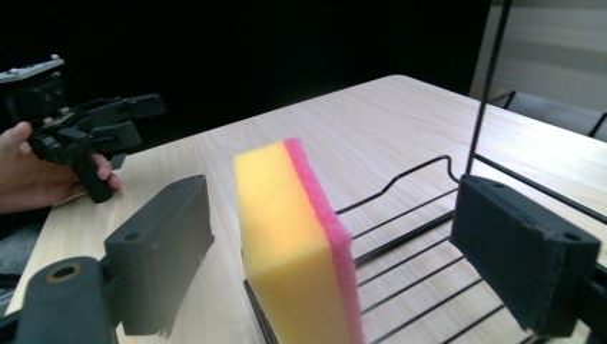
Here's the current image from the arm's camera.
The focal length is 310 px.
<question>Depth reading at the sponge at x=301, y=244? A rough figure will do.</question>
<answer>Roughly 9 centimetres from the viewpoint.</answer>
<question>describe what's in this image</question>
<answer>A yellow and pink sponge stands at a black wire rack on a light wood table between open gripper jaws, with a hand holding another black gripper device at the left.</answer>
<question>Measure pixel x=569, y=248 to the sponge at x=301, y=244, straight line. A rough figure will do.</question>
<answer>It comes to 6 centimetres.</answer>
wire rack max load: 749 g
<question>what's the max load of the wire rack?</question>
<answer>The wire rack's max load is 749 g.</answer>
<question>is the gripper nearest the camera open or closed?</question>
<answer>open</answer>
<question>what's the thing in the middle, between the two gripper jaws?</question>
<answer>a yellow and pink sponge</answer>
